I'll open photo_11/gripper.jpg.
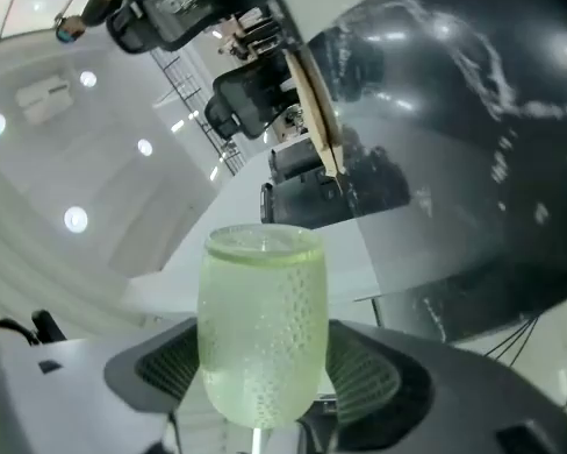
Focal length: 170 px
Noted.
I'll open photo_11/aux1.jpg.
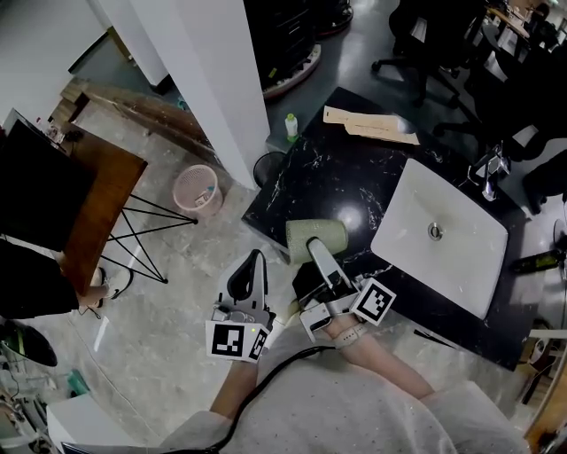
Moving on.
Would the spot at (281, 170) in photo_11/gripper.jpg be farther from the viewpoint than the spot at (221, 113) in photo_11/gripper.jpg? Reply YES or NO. YES
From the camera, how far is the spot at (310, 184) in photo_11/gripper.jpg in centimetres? roughly 124 centimeters
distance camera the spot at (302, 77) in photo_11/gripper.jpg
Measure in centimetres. roughly 27 centimeters
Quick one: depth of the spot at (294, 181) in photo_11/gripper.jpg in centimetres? roughly 134 centimeters
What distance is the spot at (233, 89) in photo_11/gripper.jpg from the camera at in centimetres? roughly 89 centimeters
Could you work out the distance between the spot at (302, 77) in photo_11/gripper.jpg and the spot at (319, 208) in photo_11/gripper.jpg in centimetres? roughly 86 centimeters
